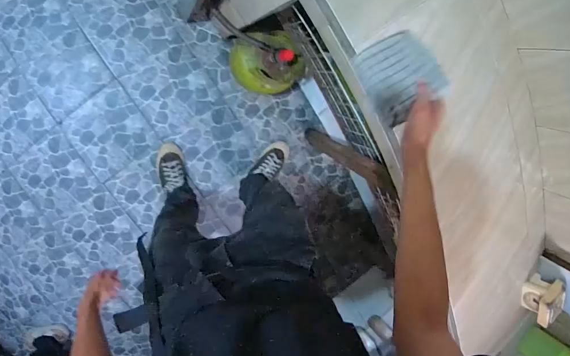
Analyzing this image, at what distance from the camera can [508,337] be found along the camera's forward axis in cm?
120.7

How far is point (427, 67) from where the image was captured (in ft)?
1.612

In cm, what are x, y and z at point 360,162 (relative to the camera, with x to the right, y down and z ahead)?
(25.0, -4.8, 114.5)

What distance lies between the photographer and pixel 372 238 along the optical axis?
1780 millimetres

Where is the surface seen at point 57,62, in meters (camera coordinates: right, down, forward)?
(-0.867, -0.453, 1.101)

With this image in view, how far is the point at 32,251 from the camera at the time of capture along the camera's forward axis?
4.074ft

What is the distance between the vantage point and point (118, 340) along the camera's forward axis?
1.567ft

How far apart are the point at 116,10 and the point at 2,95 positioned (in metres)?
0.582

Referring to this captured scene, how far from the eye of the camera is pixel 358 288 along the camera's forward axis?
6.217ft

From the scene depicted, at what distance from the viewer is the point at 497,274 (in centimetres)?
100.1

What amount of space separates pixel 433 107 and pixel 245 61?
0.849 m

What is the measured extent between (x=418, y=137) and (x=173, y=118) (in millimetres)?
1050

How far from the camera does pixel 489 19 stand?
28.90 inches

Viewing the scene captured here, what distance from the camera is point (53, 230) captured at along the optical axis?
1232 millimetres

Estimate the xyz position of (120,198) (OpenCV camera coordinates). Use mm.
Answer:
(-662, 87, 1312)

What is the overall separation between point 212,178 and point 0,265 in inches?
43.90

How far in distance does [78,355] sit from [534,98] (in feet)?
4.240

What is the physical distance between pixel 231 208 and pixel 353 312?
1.070 m
